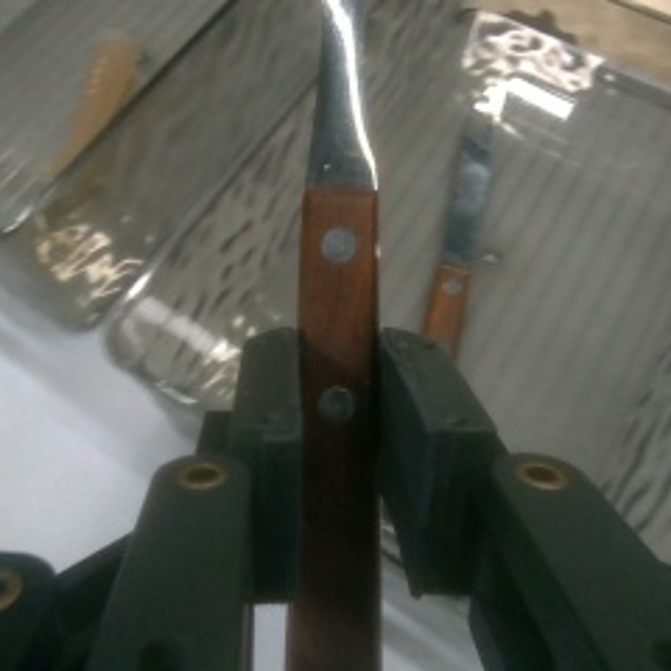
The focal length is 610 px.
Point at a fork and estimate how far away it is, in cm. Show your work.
Pixel: (339, 280)
Edge pixels: (300, 335), (376, 335)
Size in the image = 376 - 300 = 76 px
True size ≈ 1.1 cm
Distance from the camera = focal length · true size / size in the image = 610 · 1.1 / 76 = 8.8 cm
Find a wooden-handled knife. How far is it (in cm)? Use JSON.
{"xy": [459, 239], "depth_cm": 25.7}
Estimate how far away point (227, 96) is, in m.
0.240
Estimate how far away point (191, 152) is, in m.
0.239
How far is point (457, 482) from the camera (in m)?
0.071
